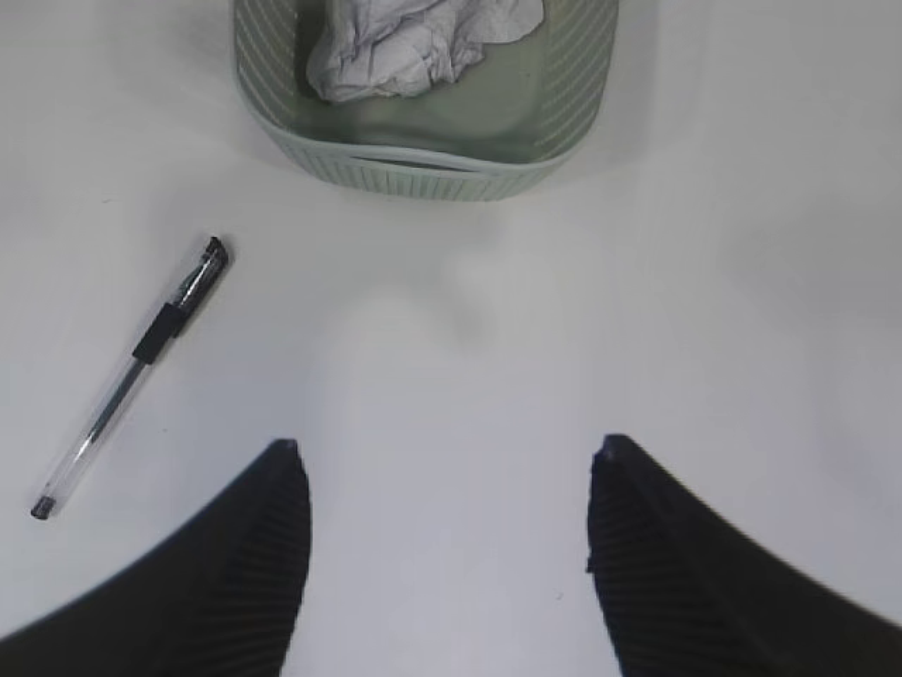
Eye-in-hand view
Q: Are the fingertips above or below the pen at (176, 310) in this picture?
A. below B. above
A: A
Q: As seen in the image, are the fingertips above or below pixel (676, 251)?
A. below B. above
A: A
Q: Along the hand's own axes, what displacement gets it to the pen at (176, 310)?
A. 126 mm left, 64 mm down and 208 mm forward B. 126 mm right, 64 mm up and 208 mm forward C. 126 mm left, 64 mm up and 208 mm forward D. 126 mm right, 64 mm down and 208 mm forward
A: A
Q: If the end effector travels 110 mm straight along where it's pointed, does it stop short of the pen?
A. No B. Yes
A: B
